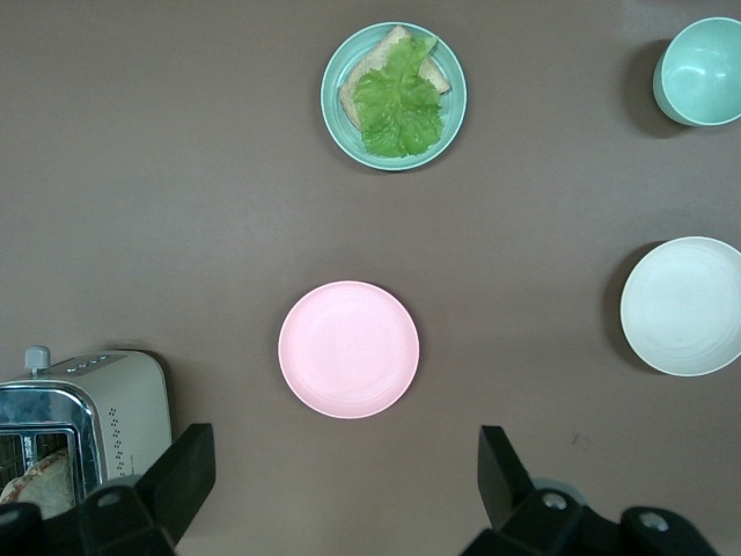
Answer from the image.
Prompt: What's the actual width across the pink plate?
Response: The true width of the pink plate is 200 millimetres.

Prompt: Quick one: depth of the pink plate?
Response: The z-distance from the camera to the pink plate is 655 millimetres.

